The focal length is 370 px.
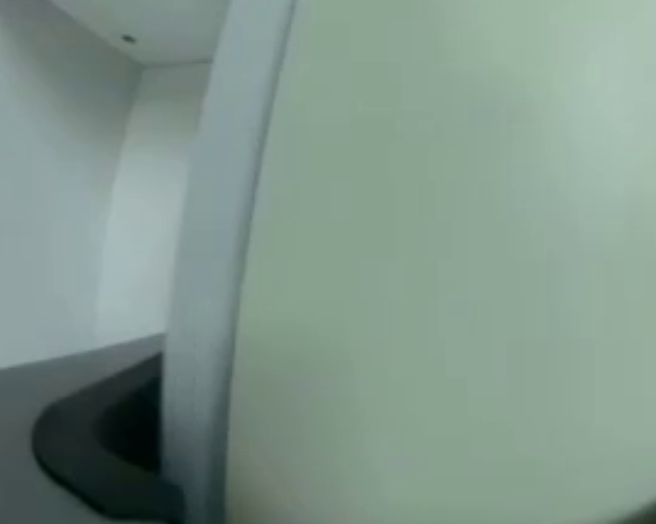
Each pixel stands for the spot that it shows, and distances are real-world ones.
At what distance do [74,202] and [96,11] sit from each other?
17.6 cm

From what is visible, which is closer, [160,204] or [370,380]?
[370,380]

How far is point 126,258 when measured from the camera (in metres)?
0.36

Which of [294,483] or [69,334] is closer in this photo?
[294,483]

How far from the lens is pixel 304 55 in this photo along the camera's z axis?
0.07 metres

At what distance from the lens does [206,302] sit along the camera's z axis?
0.07m

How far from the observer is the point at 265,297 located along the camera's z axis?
49 mm

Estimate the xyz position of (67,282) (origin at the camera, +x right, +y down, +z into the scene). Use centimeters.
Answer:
(-25.1, 3.3, 34.1)

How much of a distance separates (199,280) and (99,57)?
14.35 inches

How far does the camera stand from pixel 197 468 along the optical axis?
0.05 metres

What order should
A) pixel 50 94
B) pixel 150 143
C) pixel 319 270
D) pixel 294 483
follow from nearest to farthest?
1. pixel 319 270
2. pixel 294 483
3. pixel 50 94
4. pixel 150 143

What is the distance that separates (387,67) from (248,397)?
5.8cm

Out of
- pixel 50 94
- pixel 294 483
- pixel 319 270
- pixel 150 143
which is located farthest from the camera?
pixel 150 143

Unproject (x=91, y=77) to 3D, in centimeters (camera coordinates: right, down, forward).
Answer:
(-23.6, -16.0, 30.5)

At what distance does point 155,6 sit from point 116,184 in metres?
0.19

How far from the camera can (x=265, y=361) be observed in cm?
4.9

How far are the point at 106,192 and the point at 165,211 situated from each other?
0.08 meters

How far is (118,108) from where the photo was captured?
34.3 cm

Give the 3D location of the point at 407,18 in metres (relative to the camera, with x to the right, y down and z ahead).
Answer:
(0.014, -0.045, 0.058)

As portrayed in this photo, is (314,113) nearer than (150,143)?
Yes

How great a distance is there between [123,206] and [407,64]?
37.6 centimetres

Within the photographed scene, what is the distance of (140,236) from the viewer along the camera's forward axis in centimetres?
35.6

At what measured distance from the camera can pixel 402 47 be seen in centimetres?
5.9
